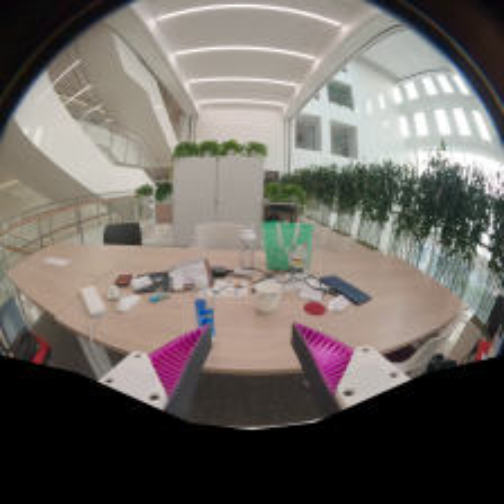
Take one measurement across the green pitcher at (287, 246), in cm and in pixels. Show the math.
Physical size ≈ 24.4 cm
Opposite edges: (264, 246), (309, 246)
Size in pixels = 309 - 264 = 45 px
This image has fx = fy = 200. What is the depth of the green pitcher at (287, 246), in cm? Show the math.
Distance = focal length × physical size / size in pixels = 200 × 24.4 / 45 = 108.4 cm
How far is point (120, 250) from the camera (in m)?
1.24
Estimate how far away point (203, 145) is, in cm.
308.3
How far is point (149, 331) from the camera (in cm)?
52.6
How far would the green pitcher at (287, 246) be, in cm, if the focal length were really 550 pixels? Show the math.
Distance = focal length × physical size / size in pixels = 550 × 24.4 / 45 = 298.2 cm
